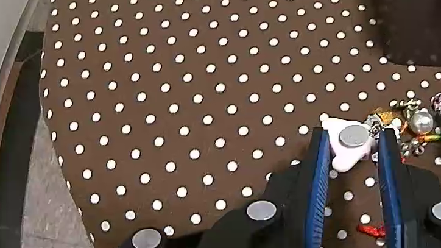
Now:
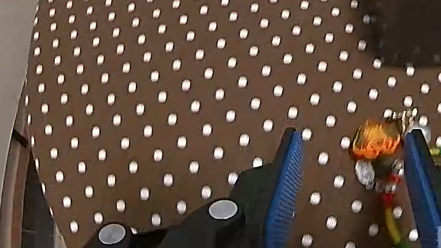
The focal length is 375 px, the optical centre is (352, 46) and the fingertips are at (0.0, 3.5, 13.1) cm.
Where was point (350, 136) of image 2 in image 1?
[361, 120]
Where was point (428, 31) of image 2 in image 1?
[430, 34]
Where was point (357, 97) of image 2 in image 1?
[367, 87]
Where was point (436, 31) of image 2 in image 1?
[437, 34]
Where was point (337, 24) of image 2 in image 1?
[347, 24]
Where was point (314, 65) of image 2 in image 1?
[327, 58]
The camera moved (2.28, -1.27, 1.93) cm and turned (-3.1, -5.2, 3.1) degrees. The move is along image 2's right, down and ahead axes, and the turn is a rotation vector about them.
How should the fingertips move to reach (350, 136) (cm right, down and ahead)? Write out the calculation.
Same point in image 1: (361, 120)
Lens distortion: small
With the camera's turn undone = (361, 120) rotated by (3.1, 5.2, -3.1) degrees = (398, 98)
Disparity in x = 398 - 350 = 48 px
Pixels from centre = 398 - 352 = 46 px
Depth = (focal length * move right - pixels from centre * move ahead) / disparity = (375 * 2.28 - 46 * 1.93) / 48 = (855 - 88.78) / 48 = 766.22 / 48 = 16.0 cm
Right of the camera = (x - centre x) * depth / focal length = (350 - 352) * 16.0 / 375 = -0.1 cm
Down from the camera = (y - centre y) * depth / focal length = (136 - 46) * 16.0 / 375 = 3.8 cm
Offset = (right, down, depth) - fingertips = (-0.1, 3.8, 16.0) - (0.0, 3.5, 13.1) = (-0.1, 0.3, 2.9) cm
Between the fingers? no
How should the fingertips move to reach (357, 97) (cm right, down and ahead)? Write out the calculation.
Same point in image 1: (367, 87)
Lens distortion: small
With the camera's turn undone = (367, 87) rotated by (3.1, 5.2, -3.1) degrees = (403, 65)
Disparity in x = 403 - 357 = 46 px
Pixels from centre = 403 - 352 = 51 px
Depth = (focal length * move right - pixels from centre * move ahead) / disparity = (375 * 2.28 - 51 * 1.93) / 46 = (855 - 98.43) / 46 = 756.57 / 46 = 16.4 cm
Right of the camera = (x - centre x) * depth / focal length = (357 - 352) * 16.4 / 375 = 0.2 cm
Down from the camera = (y - centre y) * depth / focal length = (97 - 46) * 16.4 / 375 = 2.2 cm
Offset = (right, down, depth) - fingertips = (0.2, 2.2, 16.4) - (0.0, 3.5, 13.1) = (0.2, -1.3, 3.3) cm
Between the fingers? no
